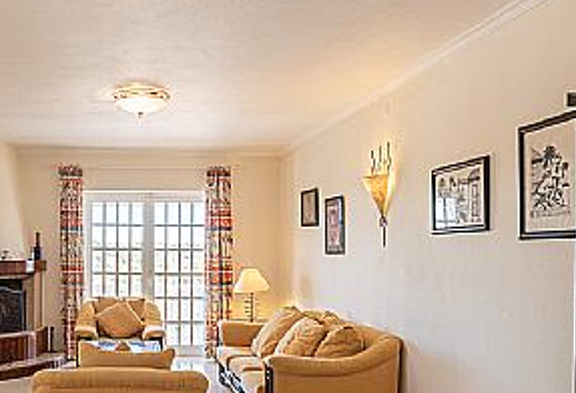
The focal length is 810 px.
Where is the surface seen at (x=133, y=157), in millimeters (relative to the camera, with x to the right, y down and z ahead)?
(-1955, -500, 10127)

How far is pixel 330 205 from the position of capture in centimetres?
821

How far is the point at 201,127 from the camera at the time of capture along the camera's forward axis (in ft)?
27.3

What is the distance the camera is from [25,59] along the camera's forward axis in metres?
5.25

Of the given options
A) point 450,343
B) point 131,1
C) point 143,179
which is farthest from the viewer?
point 143,179

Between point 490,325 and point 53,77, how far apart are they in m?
3.41

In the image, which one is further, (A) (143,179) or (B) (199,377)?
(A) (143,179)

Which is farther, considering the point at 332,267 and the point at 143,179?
the point at 143,179

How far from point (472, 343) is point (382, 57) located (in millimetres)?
1944

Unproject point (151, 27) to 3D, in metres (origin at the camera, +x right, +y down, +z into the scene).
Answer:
(-0.78, -0.96, 4.61)

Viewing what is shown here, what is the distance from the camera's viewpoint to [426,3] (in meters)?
4.42

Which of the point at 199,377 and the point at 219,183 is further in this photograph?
the point at 219,183

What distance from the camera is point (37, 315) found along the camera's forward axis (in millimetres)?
9441

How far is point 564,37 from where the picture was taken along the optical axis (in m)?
4.10

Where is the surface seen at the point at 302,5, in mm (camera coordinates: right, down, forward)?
(52, -981, 4336)

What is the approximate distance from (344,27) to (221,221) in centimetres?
569

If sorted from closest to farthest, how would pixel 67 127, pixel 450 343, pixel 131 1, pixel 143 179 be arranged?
pixel 131 1, pixel 450 343, pixel 67 127, pixel 143 179

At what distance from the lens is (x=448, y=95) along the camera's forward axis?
17.8 feet

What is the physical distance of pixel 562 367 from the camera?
3948 mm

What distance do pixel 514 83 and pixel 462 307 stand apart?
136 cm

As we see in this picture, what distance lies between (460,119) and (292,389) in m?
2.16

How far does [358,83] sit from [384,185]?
0.81 meters

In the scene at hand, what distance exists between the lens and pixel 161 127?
8.27 m
